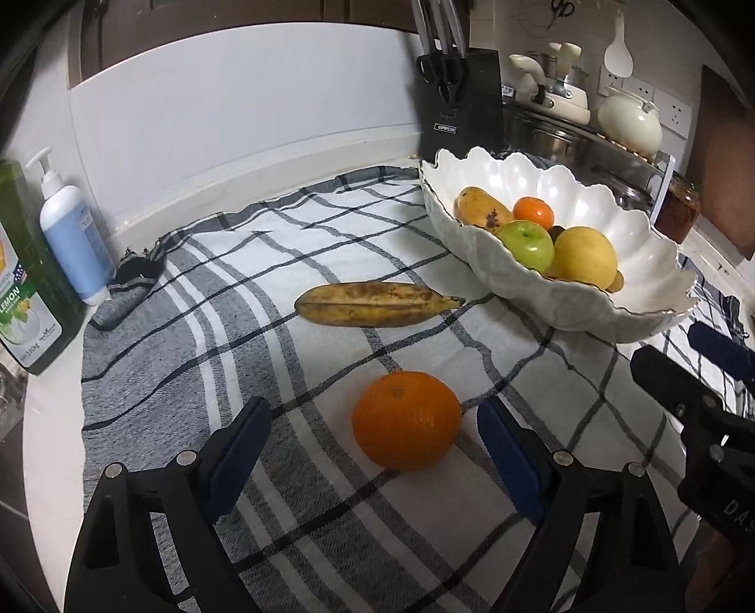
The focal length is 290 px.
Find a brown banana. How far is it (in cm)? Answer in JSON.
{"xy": [365, 303], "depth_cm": 17.3}
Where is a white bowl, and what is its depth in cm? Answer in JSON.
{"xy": [604, 316], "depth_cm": 12.2}
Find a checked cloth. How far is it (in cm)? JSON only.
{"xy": [197, 330], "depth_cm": 18.6}
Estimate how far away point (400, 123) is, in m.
0.43
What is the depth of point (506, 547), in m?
0.09
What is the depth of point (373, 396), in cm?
11.8
